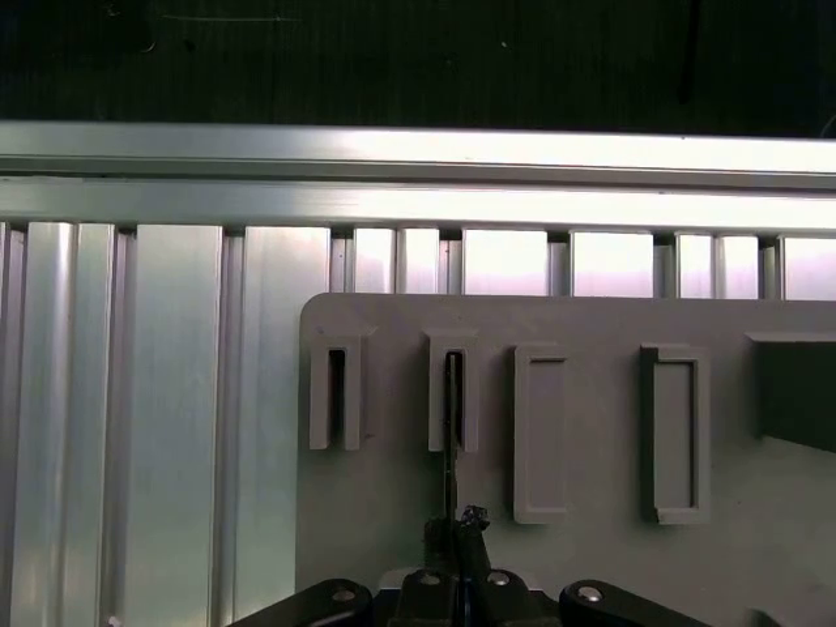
3D distance between the grey holder block at (674, 371) and the grey holder plate at (622, 463): 4 centimeters.
the grey holder plate z distance from camera: 18 centimeters.
the grey holder block at (674, 371) end-to-end length: 6 centimeters.
